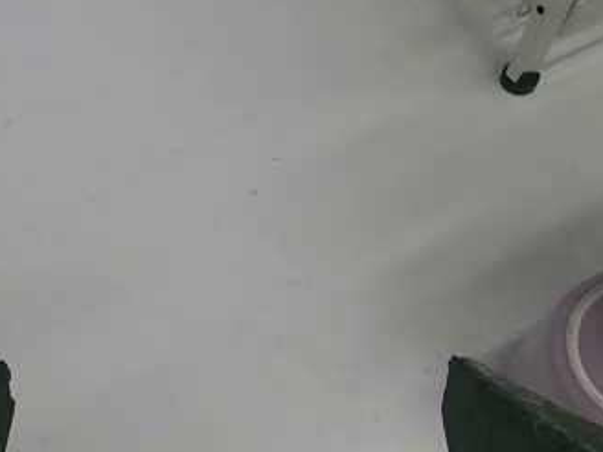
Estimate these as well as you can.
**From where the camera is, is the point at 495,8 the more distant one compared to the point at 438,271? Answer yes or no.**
yes

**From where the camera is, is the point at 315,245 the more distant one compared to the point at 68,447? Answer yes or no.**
yes

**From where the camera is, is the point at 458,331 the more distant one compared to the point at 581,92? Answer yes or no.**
no

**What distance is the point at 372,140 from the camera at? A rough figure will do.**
roughly 459 mm

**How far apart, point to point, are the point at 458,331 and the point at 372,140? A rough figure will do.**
roughly 132 mm

